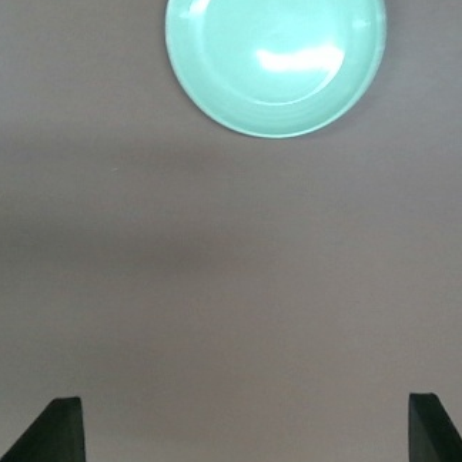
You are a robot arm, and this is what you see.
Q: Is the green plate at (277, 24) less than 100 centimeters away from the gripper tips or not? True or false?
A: True
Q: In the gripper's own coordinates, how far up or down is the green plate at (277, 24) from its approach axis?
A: Up: 18.5 centimeters
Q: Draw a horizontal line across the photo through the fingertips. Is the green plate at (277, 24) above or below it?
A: Above
